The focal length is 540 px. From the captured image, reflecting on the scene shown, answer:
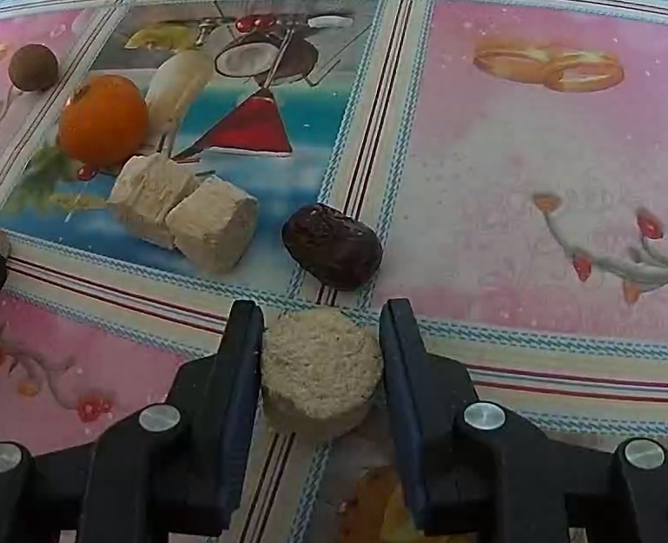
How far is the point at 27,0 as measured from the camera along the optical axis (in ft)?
0.833

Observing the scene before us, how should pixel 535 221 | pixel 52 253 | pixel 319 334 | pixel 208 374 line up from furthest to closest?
pixel 52 253 → pixel 535 221 → pixel 319 334 → pixel 208 374

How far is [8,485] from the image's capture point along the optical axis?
0.063 metres

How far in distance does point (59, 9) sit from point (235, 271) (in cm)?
20.5

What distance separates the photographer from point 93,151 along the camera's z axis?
163 millimetres

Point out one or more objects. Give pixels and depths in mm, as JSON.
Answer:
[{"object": "dark date", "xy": [330, 244], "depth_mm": 131}, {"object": "tan round disc", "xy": [321, 370], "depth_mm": 112}]

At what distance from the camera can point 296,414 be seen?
109 millimetres

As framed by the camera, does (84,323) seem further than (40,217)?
No

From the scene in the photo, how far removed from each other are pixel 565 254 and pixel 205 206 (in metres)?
0.095

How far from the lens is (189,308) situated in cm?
14.5

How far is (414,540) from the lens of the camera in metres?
0.109

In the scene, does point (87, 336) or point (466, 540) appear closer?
point (466, 540)

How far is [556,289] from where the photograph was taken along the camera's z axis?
0.130 metres

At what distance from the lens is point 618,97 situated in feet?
0.500

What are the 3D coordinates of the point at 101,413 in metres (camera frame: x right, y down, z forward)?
(-0.062, 0.041, 0.134)

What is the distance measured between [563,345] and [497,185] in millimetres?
50

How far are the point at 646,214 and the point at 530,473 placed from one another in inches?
3.90

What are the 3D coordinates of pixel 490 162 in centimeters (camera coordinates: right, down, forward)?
(4.6, -3.1, 15.0)
